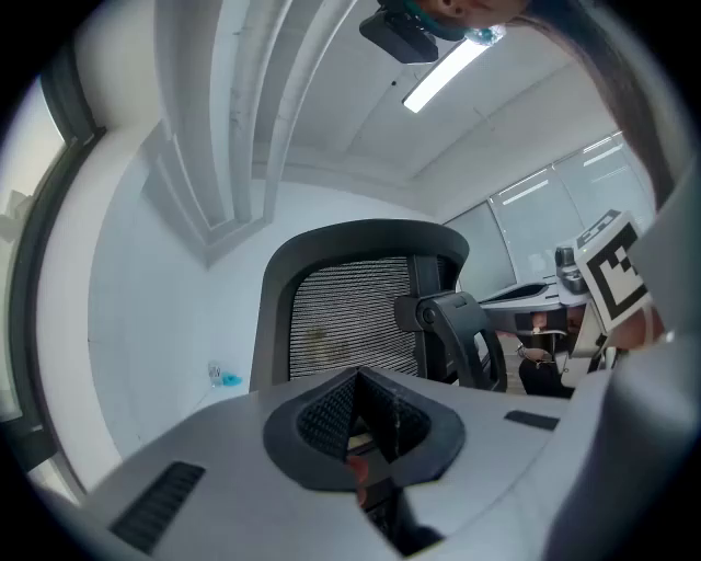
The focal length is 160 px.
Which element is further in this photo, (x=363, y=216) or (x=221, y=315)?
(x=363, y=216)

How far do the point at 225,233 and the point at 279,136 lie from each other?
0.864m

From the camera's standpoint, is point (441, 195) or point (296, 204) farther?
point (441, 195)

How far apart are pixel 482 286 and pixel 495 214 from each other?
103.0 centimetres

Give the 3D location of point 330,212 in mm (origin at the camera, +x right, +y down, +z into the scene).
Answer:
(-212, -668, 1533)

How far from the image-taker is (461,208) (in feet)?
6.579

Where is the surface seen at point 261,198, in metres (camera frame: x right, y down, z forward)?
(-0.777, -0.700, 1.229)

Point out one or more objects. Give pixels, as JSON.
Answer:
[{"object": "mesh-backed chair", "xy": [347, 315]}]

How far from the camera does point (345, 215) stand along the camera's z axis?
160.7 cm

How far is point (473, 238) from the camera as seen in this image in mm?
2014

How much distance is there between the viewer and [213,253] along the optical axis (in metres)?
0.975

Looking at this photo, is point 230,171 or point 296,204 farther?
point 296,204

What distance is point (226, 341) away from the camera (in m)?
0.926

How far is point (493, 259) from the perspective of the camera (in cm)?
183.8

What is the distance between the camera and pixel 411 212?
7.047 feet

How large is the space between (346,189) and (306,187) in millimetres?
475

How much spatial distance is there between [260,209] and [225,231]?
336 mm

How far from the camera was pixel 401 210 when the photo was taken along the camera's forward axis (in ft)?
6.731
